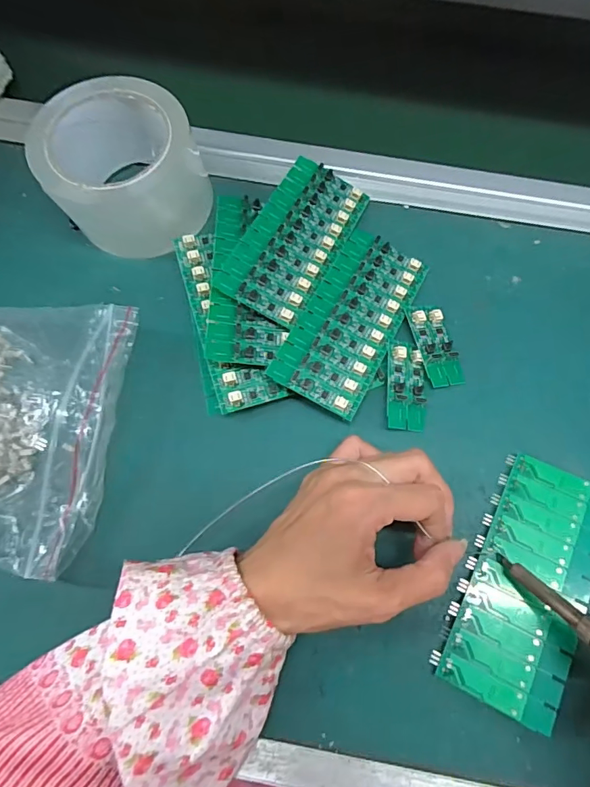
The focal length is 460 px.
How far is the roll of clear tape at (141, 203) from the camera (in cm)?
32.9
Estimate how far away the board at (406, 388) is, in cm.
30.6
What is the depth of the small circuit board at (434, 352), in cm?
32.0
